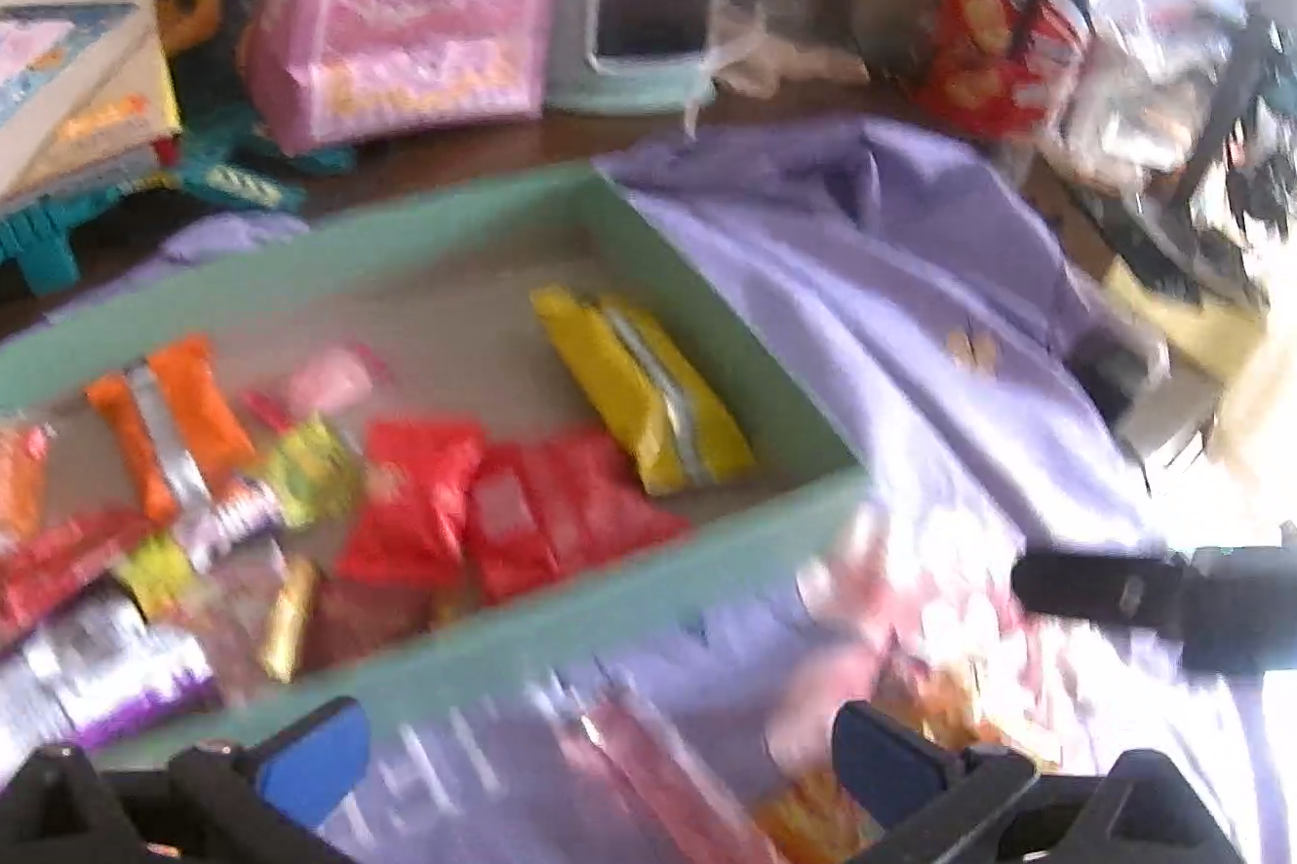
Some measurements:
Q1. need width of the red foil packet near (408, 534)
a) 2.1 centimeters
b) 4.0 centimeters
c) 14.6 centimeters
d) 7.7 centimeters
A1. b) 4.0 centimeters

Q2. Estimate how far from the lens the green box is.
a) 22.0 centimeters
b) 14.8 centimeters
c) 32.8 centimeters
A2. a) 22.0 centimeters

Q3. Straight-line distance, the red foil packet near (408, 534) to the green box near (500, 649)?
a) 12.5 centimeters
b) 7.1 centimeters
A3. b) 7.1 centimeters

